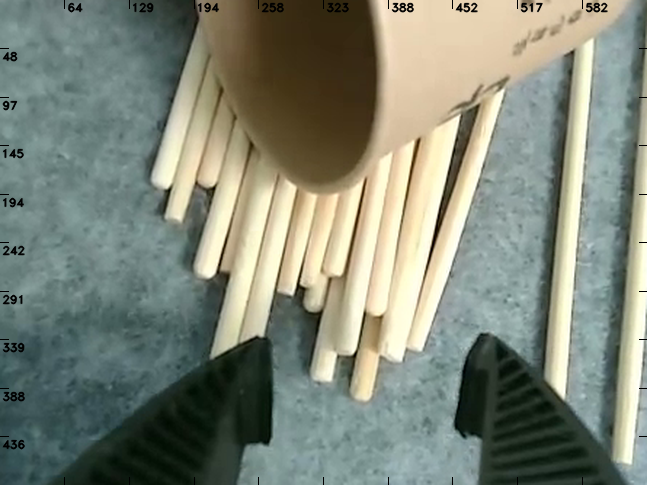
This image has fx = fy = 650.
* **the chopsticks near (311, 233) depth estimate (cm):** 17
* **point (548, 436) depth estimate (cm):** 11
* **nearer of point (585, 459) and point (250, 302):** point (585, 459)
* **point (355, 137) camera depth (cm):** 15
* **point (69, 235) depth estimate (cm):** 16
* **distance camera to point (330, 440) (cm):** 16
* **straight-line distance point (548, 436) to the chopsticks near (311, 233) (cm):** 8
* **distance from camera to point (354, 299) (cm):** 16
